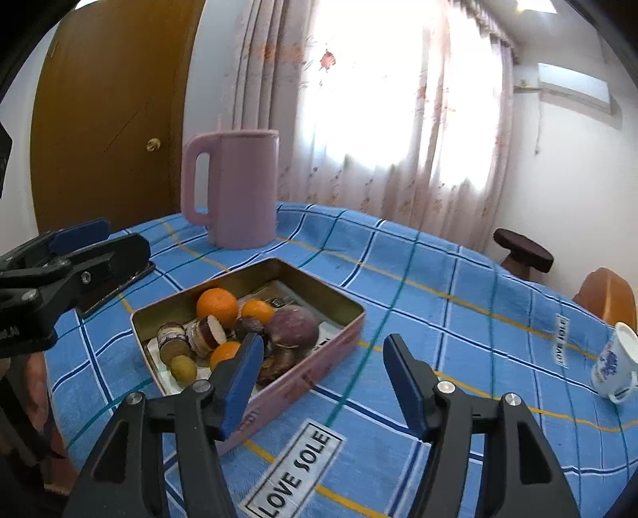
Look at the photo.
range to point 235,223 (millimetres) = 405
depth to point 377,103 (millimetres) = 1009
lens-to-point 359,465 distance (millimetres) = 140
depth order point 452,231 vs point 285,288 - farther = point 452,231
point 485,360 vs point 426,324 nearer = point 485,360
